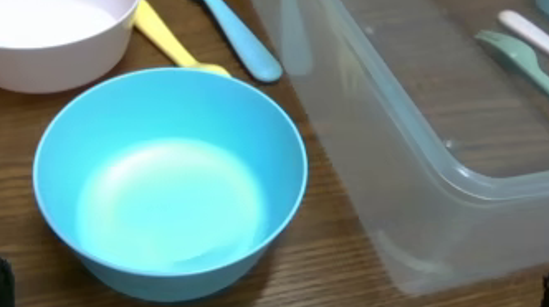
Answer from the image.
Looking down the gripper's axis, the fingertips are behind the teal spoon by 12.0 inches.
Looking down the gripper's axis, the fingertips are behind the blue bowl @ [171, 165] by 6.7 inches.
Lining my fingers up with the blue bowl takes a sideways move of 2.3 inches to the left.
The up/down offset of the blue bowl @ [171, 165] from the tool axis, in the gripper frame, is 3.5 inches down.
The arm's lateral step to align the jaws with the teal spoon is 6.7 inches to the right.
